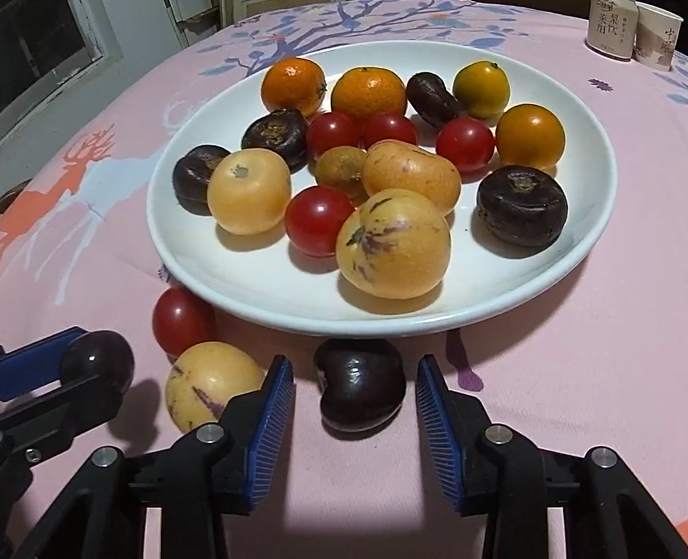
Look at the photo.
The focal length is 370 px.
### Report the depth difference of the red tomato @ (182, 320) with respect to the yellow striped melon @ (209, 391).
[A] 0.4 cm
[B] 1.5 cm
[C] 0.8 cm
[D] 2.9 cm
D

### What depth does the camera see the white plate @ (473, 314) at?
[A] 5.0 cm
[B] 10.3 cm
B

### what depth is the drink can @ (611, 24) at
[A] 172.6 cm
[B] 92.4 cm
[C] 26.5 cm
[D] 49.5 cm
C

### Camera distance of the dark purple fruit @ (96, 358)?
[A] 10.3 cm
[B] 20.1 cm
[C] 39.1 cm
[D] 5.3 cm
A

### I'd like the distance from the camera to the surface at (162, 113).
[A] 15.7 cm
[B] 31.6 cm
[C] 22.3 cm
B

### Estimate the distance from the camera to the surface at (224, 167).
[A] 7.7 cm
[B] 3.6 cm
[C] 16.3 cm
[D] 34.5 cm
C

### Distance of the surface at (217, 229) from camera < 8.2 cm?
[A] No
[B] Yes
A

